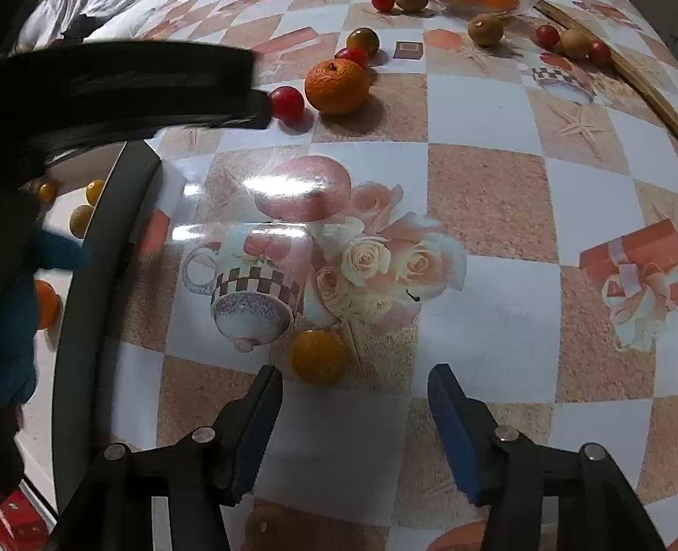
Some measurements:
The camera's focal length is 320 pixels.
lens-to-spot at (x=517, y=236) distance (centimetres): 13.4
farther of the spot at (x=350, y=171) and the spot at (x=469, y=505): spot at (x=350, y=171)
sensor-to-spot at (x=272, y=423) distance (centimetres): 10.1
distance from camera to the spot at (x=449, y=81) (centimetres): 16.9
the spot at (x=414, y=247) camera distance (centimetres): 14.3
the spot at (x=96, y=174) distance from viewpoint (centimetres): 22.2
the spot at (x=96, y=174) ↔ the spot at (x=517, y=236) distance (centimetres): 32.8
